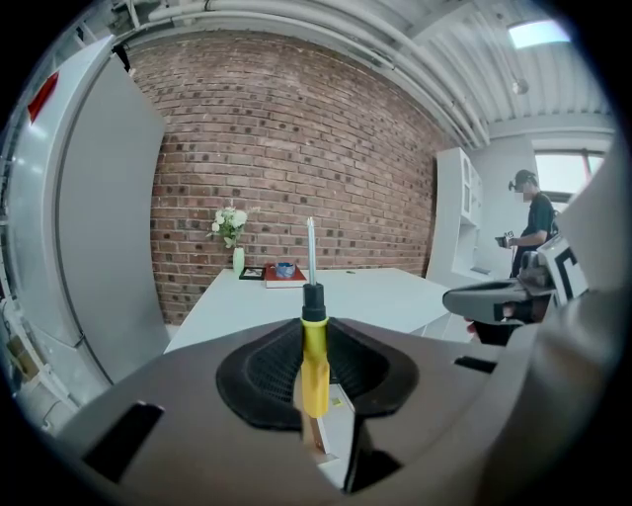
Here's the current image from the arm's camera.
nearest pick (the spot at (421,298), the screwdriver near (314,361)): the screwdriver near (314,361)
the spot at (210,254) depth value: 66.9 centimetres
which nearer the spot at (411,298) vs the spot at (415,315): the spot at (415,315)
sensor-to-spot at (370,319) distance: 41.7 centimetres
